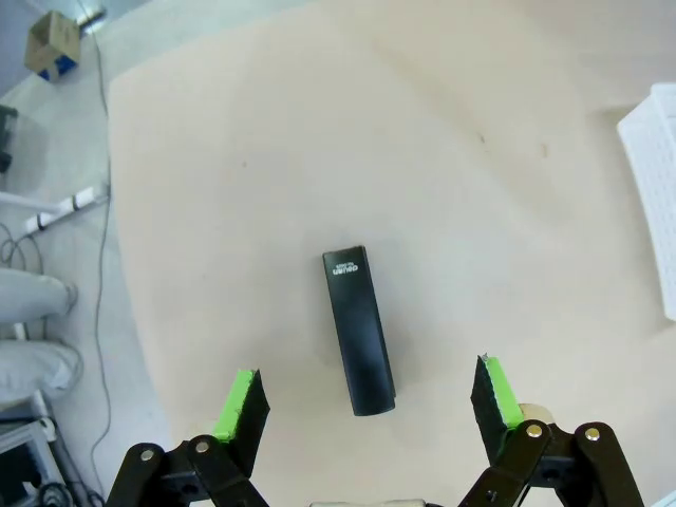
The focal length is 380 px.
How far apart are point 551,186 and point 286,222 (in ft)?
0.73

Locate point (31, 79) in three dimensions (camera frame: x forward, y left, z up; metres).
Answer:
(1.217, 1.418, 0.827)

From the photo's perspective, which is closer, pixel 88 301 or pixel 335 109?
pixel 335 109

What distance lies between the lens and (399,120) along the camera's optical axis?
29.4cm

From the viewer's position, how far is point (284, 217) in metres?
0.30

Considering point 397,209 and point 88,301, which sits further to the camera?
point 88,301

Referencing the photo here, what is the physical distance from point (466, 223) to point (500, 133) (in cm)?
8.4

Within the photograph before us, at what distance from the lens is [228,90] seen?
0.30 metres

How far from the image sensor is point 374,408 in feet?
0.77

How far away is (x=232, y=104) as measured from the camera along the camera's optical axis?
0.991 ft

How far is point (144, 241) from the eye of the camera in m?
0.30

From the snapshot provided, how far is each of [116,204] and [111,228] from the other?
99.6 cm

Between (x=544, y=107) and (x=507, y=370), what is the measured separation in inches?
8.99

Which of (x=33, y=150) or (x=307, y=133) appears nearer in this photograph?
(x=307, y=133)

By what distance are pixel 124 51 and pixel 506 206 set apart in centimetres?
153.3

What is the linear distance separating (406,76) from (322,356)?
0.24 m

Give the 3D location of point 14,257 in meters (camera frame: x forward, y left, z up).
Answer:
(1.161, 1.315, 0.007)

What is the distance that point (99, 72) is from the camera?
1.19 m

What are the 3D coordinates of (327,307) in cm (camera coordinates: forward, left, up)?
(29.2, 0.8, -3.7)

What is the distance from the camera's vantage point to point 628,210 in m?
0.28

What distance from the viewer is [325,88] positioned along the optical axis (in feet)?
0.98
